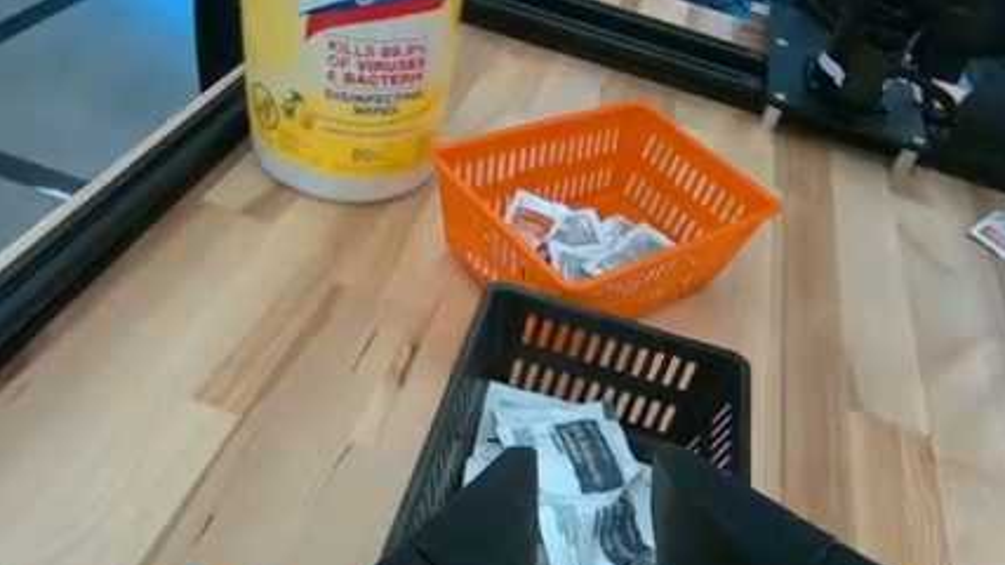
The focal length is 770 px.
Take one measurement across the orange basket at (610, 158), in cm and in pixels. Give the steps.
Real span ≈ 16.5 cm
Edge pixels: (453, 249), (752, 181)
Span in pixels = √((752 - 453)² + (249 - 181)²) = 307 px
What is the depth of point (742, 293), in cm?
43.9
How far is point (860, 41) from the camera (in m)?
0.55
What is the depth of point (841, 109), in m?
0.58
